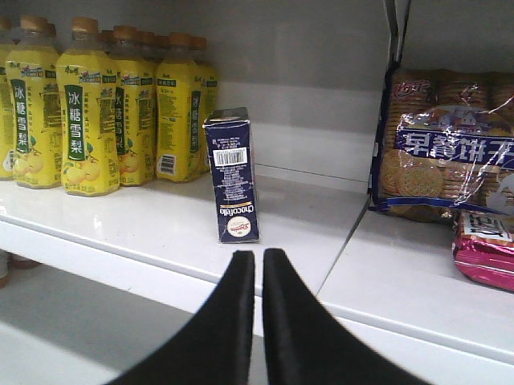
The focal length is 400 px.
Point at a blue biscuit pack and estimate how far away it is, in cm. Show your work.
Position in the image: (227, 127)
Edge pixels: (212, 178), (253, 173)
Size in the image = sqrt((253 - 212)**2 + (178 - 173)**2) = 41 px
Real size ~ 3.9 cm
Depth = focal length * real size / size in the image = 400 * 3.9 / 41 = 38.0 cm
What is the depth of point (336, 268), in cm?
35.2
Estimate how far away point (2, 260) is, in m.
0.837
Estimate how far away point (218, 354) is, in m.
0.066
